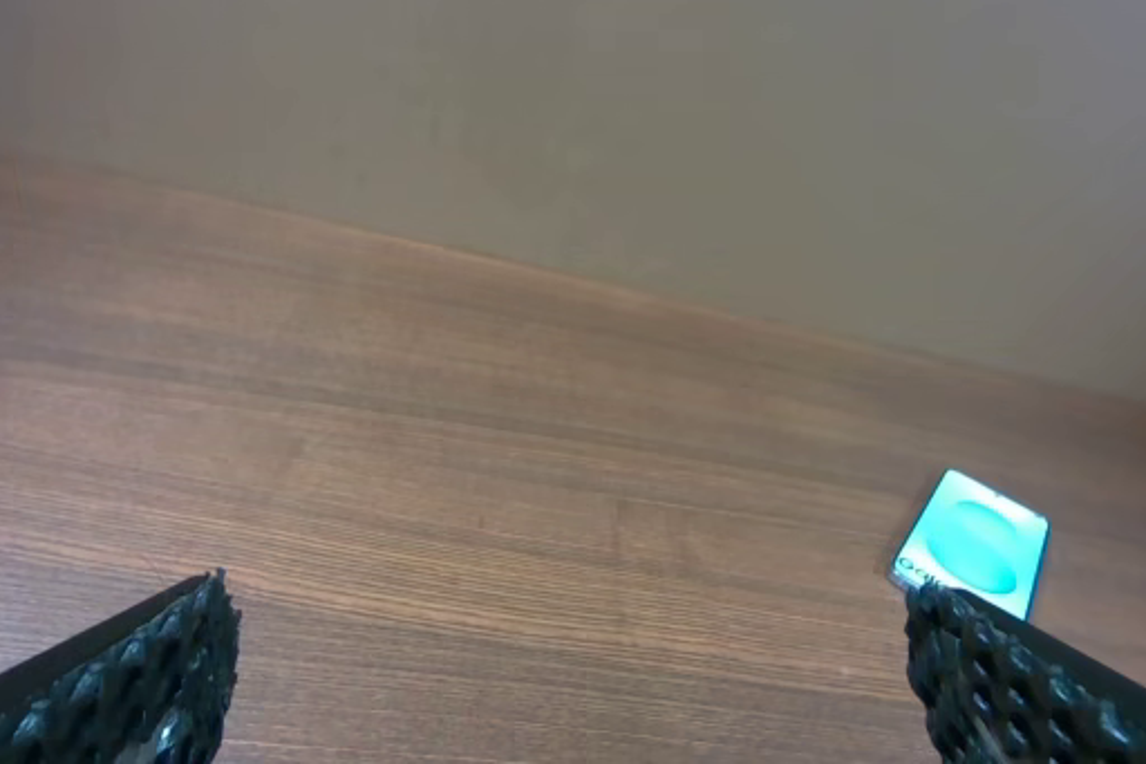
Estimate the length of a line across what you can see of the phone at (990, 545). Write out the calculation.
Real span: about 8.1 cm
Edges: (913, 525), (1041, 559)
Apparent span = sqrt((1041 - 913)^2 + (559 - 525)^2) = 132 px
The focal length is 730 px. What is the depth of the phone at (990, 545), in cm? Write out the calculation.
Depth = focal length * real span / apparent span = 730 * 8.1 / 132 = 44.8 cm
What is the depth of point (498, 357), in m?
0.49
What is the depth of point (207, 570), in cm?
29.1
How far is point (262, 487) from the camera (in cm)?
33.8
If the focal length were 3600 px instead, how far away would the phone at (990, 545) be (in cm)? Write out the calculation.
Depth = focal length * real span / apparent span = 3600 * 8.1 / 132 = 220.9 cm
